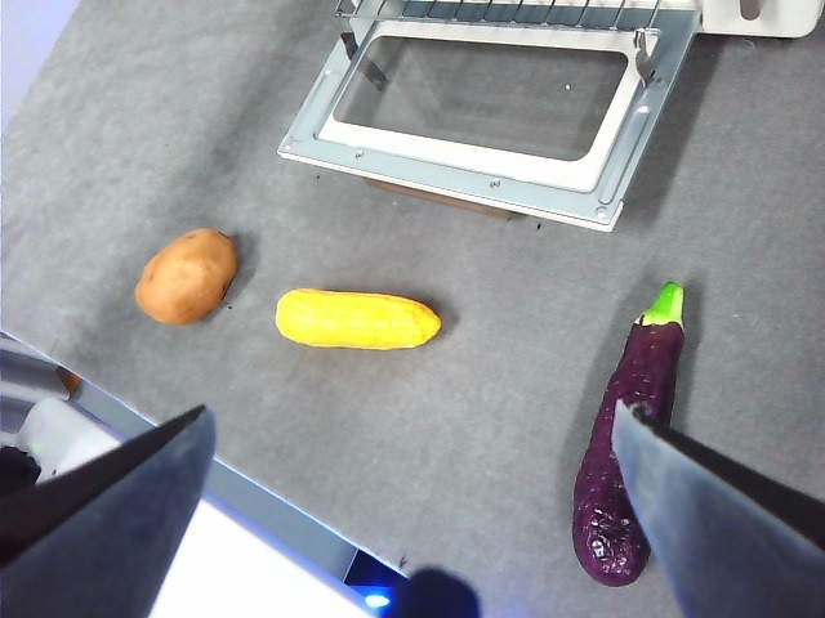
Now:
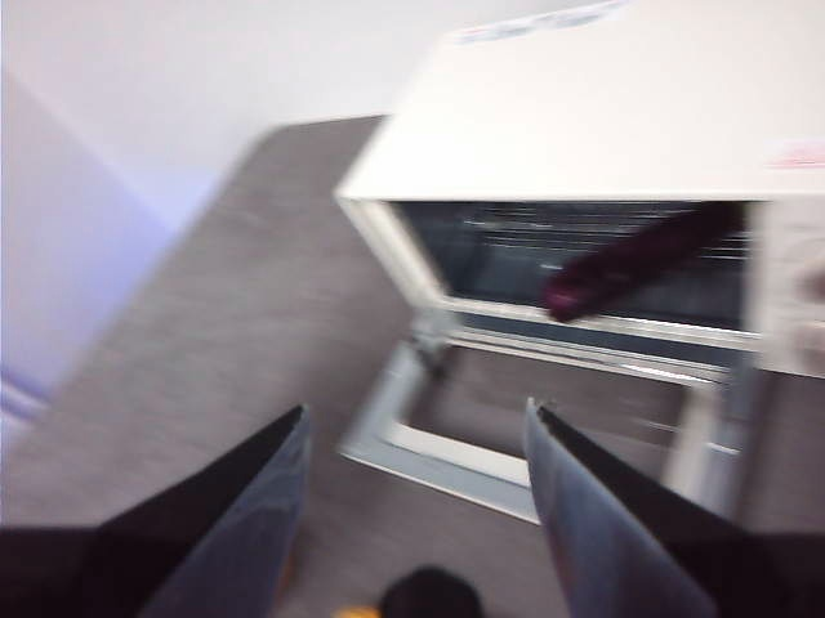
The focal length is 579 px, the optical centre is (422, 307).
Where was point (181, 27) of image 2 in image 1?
out of view
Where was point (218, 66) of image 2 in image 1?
out of view
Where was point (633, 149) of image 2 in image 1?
out of view
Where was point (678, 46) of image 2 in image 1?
out of view
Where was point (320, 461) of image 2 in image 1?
[262, 172]
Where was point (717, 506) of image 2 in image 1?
[632, 176]
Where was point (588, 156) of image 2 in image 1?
out of view
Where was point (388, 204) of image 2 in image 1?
out of view
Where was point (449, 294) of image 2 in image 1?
out of view
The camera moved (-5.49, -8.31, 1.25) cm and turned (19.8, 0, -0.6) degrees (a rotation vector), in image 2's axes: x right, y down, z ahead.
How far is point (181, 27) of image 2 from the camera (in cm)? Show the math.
Same point in image 1: out of view, so can't triangulate
Depth by eye ≈ 91.2 cm
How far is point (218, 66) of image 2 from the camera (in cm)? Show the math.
Same point in image 1: out of view, so can't triangulate
Depth by eye ≈ 95.6 cm
